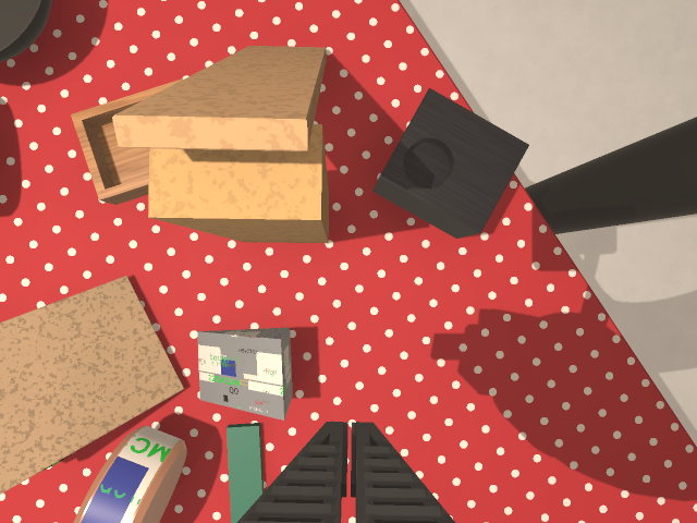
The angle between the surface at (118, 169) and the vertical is 90°.
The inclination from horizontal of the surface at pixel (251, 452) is 0°.
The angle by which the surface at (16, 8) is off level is 0°.
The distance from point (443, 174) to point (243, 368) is 18cm.
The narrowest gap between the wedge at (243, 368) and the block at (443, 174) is 12cm.
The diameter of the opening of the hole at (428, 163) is 3cm.
